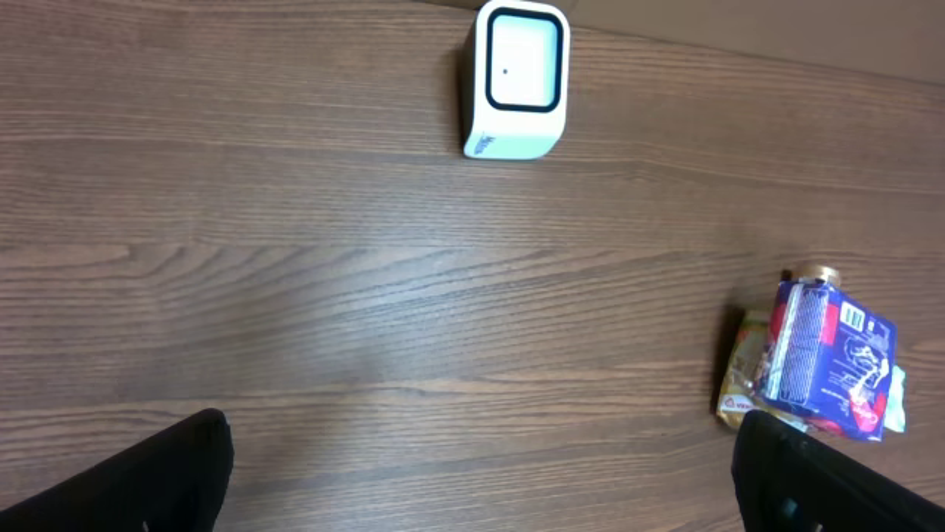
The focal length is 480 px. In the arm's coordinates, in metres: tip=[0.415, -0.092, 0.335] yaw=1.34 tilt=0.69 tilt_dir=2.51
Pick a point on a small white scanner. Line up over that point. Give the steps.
Small white scanner: pixel (517, 52)
Where the gripper would land: (351, 366)
Gap right in the picture: about 0.121 m
Gap up in the picture: about 0.274 m
Picture right, in the arm's axes = (cos(yaw), sin(yaw)) = (cos(1.34), sin(1.34)) = (0.229, 0.973)
Picture up, in the arm's axes = (-sin(yaw), cos(yaw)) = (-0.973, 0.229)
Move = gap right * picture right + gap up * picture up = 0.121 * (0.229, 0.973) + 0.274 * (-0.973, 0.229) = (-0.239, 0.180) m
New position = tip + move = (0.415, -0.092) + (-0.239, 0.180) = (0.176, 0.088) m
Length of the move = sqrt((-0.239)^2 + 0.180^2) = 0.299 m
Lined up already (within 0.02 m)? 0.299 >= 0.02, so no
